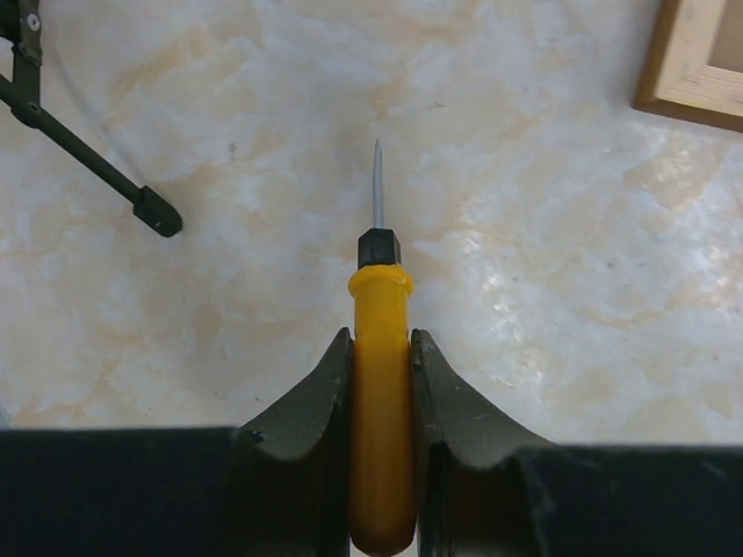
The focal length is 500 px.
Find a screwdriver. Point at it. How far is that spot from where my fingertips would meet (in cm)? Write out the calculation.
Where the fingertips would meet: at (386, 343), depth ≈ 14.9 cm
Screwdriver: at (380, 284), depth ≈ 13.9 cm
Forward = object depth − fingertip depth = 13.9 − 14.9 = -1.0 cm
Right of the fingertips ≈ -0.2 cm
Down from the fingertips ≈ -1.8 cm
Distance = √(forward² + right² + down²) = √((-1.0)² + (-0.2)² + (-1.8)²) = 2.1 cm
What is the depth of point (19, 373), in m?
0.239
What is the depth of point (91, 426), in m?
0.240
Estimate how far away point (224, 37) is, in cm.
20.9
